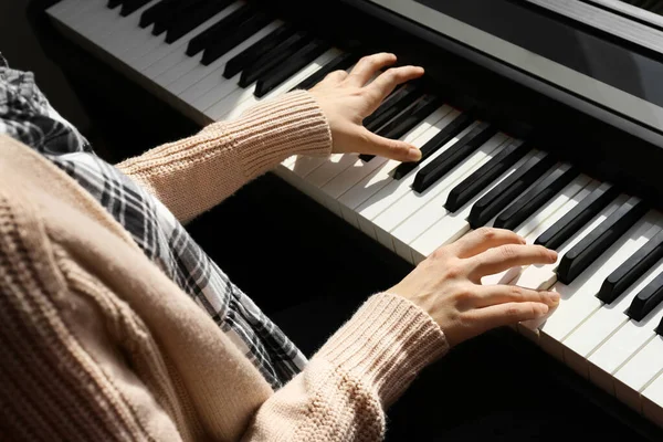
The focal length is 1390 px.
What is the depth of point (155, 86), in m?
1.40
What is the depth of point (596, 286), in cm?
106.0
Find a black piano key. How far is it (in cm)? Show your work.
Location: (599, 241)
Opposite edges: (557, 279), (643, 201)
Size in the image = sqrt((643 - 557)^2 + (279 - 201)^2) = 116 px
True size: about 9.0 cm
Depth = focal length * true size / size in the image = 1390 * 9.0 / 116 = 107.8 cm
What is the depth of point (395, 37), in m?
1.28
